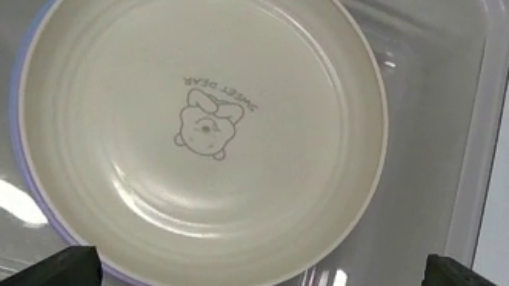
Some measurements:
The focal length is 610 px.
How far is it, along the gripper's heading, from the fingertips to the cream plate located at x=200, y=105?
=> It's 16.2 centimeters.
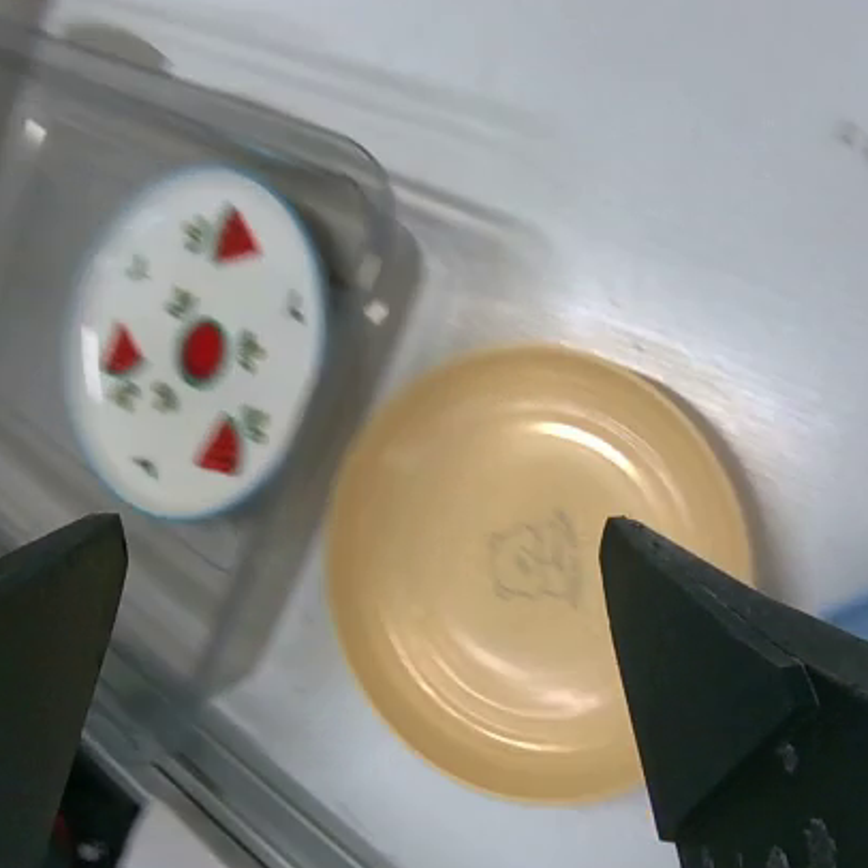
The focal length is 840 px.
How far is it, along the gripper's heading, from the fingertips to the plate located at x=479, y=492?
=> It's 15.5 centimeters.
